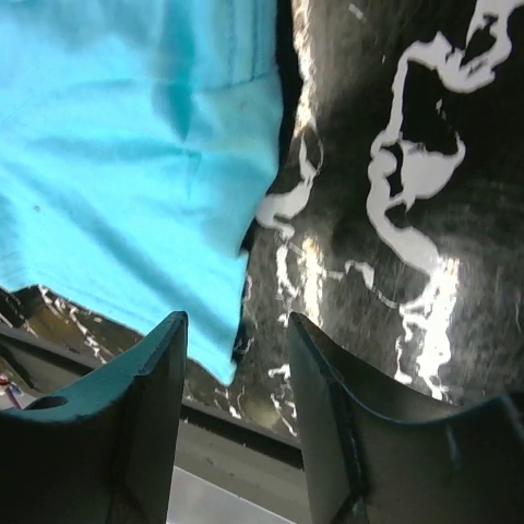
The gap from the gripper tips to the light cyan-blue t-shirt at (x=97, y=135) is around 85 mm.
